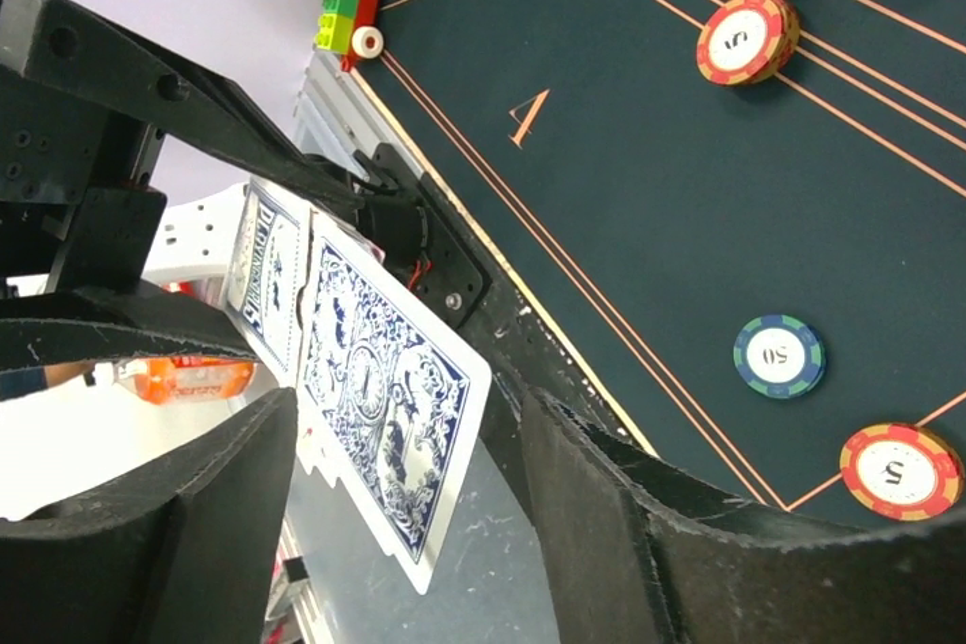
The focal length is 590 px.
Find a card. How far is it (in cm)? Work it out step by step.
Position in the image: (265, 283)
Edges: (259, 354), (273, 184)
Size in pixels = sqrt((273 - 259)^2 + (354 - 184)^2) = 171 px
Real size: about 6.0 cm
Depth = focal length * real size / size in pixels = 590 * 6.0 / 171 = 20.7 cm
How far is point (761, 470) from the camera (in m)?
0.302
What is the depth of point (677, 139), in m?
0.331
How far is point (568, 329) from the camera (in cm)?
40.1
